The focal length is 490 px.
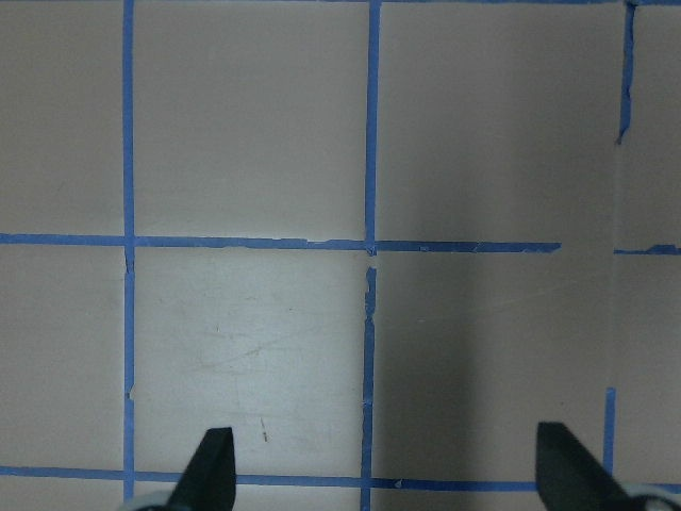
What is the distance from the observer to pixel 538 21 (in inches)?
18.71

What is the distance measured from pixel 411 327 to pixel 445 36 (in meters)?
0.285

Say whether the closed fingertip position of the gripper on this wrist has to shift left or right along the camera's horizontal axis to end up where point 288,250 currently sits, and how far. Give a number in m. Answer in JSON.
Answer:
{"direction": "left", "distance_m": 0.067}

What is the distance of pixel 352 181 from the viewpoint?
486 mm

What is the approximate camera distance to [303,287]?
49.2 cm

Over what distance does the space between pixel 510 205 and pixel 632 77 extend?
170 millimetres

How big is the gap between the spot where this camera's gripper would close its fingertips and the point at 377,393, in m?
0.345

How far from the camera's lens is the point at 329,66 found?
1.578ft

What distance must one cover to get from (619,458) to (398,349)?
9.79 inches

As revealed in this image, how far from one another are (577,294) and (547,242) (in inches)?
2.35

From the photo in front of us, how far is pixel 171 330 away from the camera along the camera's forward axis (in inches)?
19.56

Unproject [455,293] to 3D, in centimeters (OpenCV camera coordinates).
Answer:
(11.2, 3.5, 49.0)

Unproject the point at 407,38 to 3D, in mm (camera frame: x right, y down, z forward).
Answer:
(62, -212, 478)

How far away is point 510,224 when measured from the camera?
48.6 cm

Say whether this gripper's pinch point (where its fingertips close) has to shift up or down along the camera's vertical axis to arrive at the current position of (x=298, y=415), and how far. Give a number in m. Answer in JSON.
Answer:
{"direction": "down", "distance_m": 0.102}

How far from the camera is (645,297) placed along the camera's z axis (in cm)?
48.7

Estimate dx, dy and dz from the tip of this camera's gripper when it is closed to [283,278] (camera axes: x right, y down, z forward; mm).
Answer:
(-72, -37, 332)

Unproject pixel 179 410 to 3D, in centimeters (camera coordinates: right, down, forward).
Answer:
(-16.7, 15.5, 50.1)

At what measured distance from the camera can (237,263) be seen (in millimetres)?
492

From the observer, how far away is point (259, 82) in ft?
1.584

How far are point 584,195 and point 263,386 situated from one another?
0.371 metres

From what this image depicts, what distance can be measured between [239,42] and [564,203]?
1.163 feet
